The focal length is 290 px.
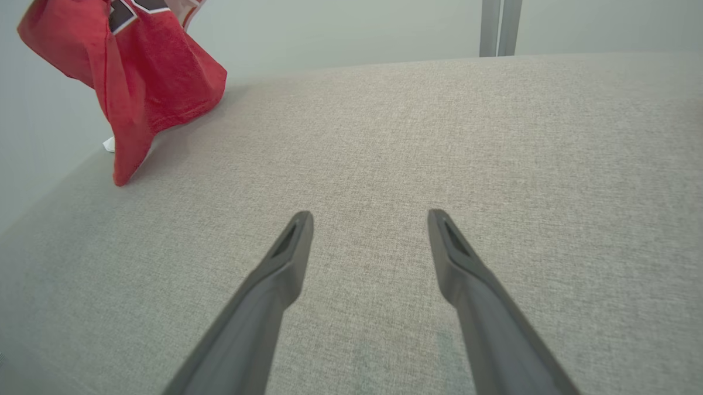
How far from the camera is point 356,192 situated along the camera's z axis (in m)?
0.238

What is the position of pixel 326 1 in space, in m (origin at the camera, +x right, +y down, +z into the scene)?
(-0.057, -0.460, 0.667)

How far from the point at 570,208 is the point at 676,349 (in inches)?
3.48

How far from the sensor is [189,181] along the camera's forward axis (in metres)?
0.311

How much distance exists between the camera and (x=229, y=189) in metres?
0.284

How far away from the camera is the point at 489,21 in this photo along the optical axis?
23.09 inches

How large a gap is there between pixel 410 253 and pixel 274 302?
5.16 inches

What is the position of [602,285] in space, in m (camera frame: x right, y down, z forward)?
(0.137, 0.048, 0.150)

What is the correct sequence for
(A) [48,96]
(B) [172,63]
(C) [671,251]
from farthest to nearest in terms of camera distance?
(A) [48,96]
(B) [172,63]
(C) [671,251]

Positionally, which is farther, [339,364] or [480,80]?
[480,80]

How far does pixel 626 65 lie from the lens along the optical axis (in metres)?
0.288

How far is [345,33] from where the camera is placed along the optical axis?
2.319 feet

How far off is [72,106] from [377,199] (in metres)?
0.895

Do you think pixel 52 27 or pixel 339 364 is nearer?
pixel 339 364

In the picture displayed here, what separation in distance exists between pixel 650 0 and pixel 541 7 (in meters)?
0.183

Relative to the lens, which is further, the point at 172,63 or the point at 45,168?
the point at 45,168

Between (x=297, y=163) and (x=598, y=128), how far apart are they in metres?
0.262

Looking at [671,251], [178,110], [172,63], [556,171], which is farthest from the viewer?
[178,110]

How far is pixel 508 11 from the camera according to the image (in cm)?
56.3

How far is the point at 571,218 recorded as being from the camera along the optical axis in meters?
0.178

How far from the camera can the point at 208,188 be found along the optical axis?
0.295m

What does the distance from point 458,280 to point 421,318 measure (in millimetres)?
98

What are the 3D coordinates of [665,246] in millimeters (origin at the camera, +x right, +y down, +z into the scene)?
(181, 28, 153)
